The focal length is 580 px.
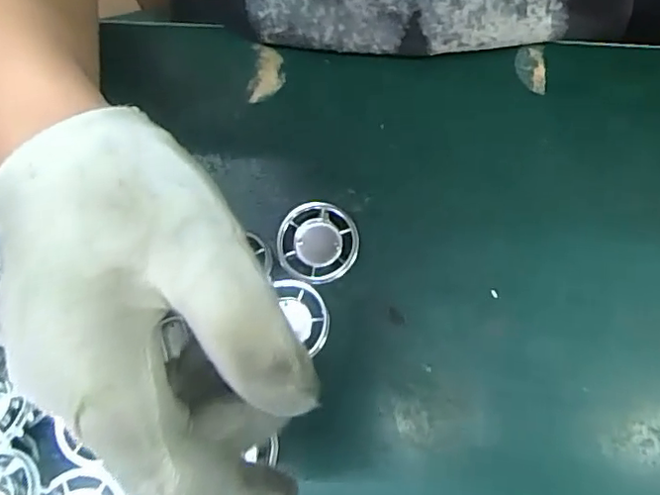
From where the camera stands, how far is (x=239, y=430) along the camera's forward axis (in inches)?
7.60

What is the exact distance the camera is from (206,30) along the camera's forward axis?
0.325 metres

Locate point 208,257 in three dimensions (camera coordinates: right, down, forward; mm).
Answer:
(-34, 2, 172)

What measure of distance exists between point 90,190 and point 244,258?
5.0cm

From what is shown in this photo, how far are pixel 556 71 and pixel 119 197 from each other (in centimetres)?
24.3

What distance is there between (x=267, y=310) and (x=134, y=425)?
4.4cm

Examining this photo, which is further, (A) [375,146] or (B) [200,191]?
(A) [375,146]

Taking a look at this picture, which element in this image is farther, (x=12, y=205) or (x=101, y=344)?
(x=12, y=205)

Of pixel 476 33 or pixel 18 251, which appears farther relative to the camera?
pixel 476 33

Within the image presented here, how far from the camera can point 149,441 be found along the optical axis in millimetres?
164

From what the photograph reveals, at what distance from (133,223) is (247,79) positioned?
0.568 feet

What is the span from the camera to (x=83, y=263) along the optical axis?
16.7 cm

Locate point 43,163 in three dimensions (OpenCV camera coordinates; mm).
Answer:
(-88, -27, 184)

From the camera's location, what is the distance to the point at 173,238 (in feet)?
0.566

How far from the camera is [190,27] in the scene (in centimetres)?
32.4

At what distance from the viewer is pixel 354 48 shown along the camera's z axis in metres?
0.304

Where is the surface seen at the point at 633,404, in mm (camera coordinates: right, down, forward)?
(137, 69, 267)

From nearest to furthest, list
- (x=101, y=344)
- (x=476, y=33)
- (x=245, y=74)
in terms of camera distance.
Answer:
(x=101, y=344)
(x=476, y=33)
(x=245, y=74)

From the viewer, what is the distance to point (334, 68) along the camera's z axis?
0.314 metres

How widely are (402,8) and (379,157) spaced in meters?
0.077

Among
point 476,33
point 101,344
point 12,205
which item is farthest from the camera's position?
point 476,33

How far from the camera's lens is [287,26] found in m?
0.302
